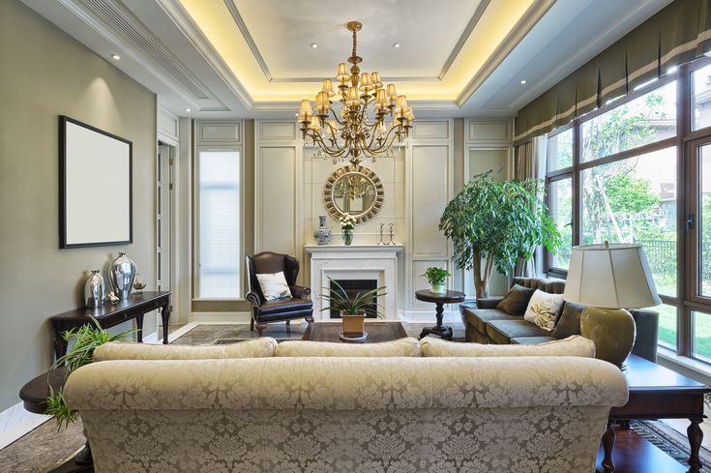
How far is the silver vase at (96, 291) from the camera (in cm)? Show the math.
Endpoints: (93, 269), (96, 308)
Physical size: about 33.5 cm
Size in pixels = sqrt((96 - 93)^2 + (308 - 269)^2) = 39 px
Focal length: about 380 px
Distance from the camera = focal length * physical size / size in pixels = 380 * 33.5 / 39 = 326.4 cm
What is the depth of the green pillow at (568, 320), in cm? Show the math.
Endpoints: (569, 302), (561, 339)
Physical size: about 29.5 cm
Size in pixels = sqrt((569 - 561)^2 + (339 - 302)^2) = 38 px
Distance from the camera = focal length * physical size / size in pixels = 380 * 29.5 / 38 = 295.0 cm
